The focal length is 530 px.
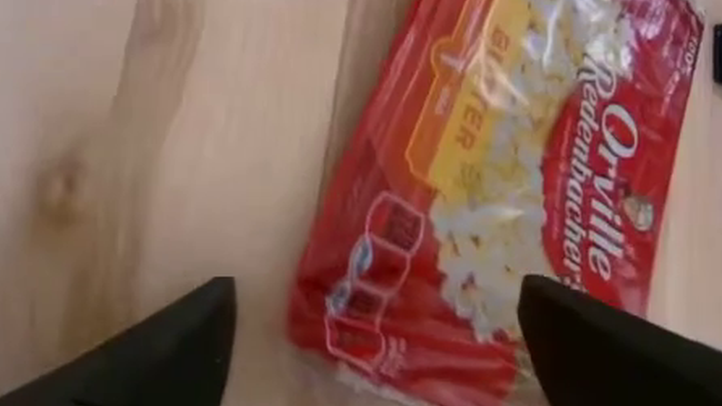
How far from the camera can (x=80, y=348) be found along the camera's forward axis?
3.70 inches

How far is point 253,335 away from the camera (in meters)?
0.112

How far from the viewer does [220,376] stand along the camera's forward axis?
95 mm

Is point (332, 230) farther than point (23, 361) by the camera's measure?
Yes

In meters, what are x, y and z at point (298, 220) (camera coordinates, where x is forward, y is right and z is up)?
(0.119, -0.014, -0.004)

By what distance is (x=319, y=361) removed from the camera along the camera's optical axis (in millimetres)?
120

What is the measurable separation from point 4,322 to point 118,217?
0.027 m

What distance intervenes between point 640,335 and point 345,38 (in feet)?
0.295

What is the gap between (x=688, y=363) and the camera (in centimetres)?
6.8

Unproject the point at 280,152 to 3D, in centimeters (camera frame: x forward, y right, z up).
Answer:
(11.7, -1.8, 1.1)

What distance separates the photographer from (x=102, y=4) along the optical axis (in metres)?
0.099

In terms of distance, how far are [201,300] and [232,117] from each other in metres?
0.042

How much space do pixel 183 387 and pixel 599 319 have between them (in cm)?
6.4

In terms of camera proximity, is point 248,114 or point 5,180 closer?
point 5,180

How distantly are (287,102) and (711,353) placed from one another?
90 millimetres

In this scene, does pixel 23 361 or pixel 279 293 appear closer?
pixel 23 361

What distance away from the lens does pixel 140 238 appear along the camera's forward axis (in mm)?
100

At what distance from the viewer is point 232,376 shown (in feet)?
0.358

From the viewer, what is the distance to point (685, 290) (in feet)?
0.669

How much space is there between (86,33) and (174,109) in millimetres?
21

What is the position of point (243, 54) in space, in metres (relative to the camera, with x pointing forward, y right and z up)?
(0.114, -0.026, 0.033)
